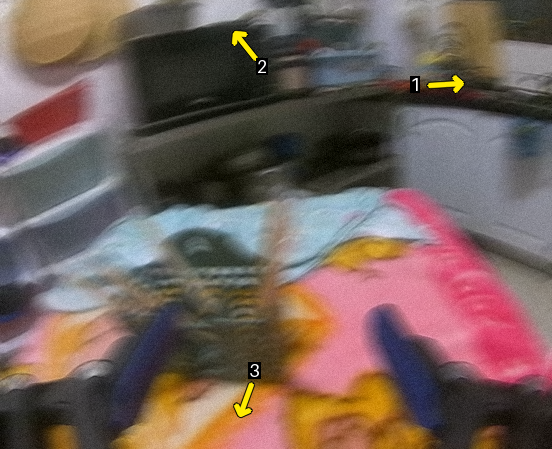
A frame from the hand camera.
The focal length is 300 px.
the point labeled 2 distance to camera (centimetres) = 76.5
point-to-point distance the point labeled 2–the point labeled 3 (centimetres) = 92.0
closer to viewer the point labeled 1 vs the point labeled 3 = point labeled 3
